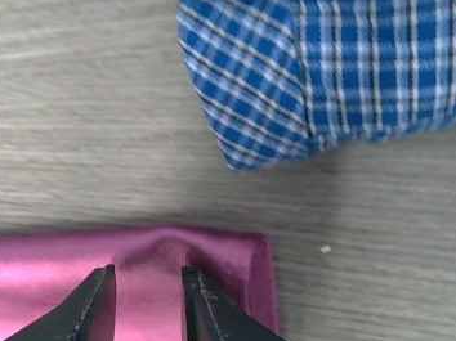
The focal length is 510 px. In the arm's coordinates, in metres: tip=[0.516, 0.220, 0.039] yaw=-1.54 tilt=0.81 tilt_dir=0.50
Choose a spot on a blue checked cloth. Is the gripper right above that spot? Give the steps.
Blue checked cloth: at (300, 71)
Spot straight below the gripper: (161, 275)
Gap right in the image: about 0.044 m
Gap up in the image: about 0.057 m
Image right, in the arm's axes = (cos(yaw), sin(yaw)) = (cos(-1.54), sin(-1.54)) = (0.031, -1.000)
Image up, in the arm's axes = (-sin(yaw), cos(yaw)) = (1.000, 0.031)
Move = gap right * image right + gap up * image up = 0.044 * (0.031, -1.000) + 0.057 * (1.000, 0.031) = (0.058, -0.042) m
Goal = tip + move = (0.516, 0.220) + (0.058, -0.042) = (0.574, 0.178) m
Length of the move = sqrt(0.058^2 + (-0.042)^2) = 0.072 m
Lined up (within 0.02 m)? 0.072 >= 0.02, so no
